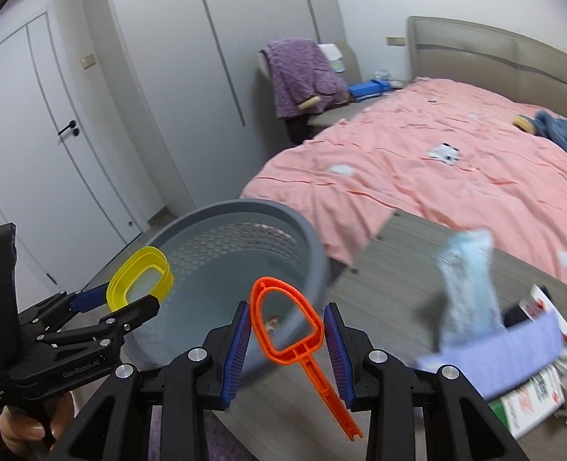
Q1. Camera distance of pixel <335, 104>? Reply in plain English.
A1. I'd estimate 130.7cm.

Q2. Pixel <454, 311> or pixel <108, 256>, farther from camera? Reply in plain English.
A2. Pixel <108, 256> is farther.

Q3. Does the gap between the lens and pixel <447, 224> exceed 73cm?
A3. No.

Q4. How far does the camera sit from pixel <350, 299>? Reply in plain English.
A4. That's 22.6cm.

